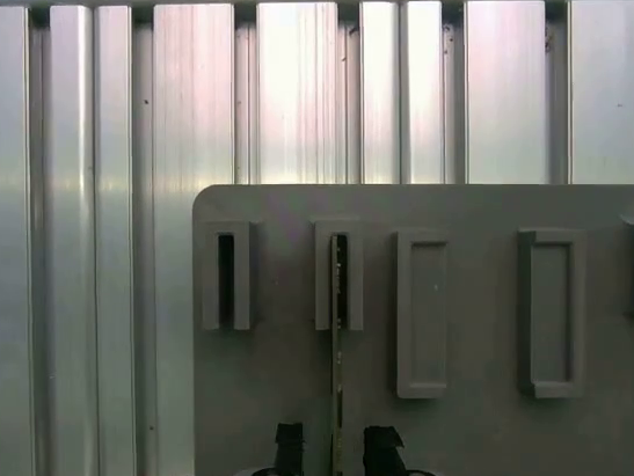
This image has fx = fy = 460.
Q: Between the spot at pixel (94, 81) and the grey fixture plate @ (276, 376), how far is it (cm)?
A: ~13.3 cm
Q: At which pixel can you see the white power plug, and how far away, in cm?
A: I'd need a view that shows the white power plug, and this one doesn't.
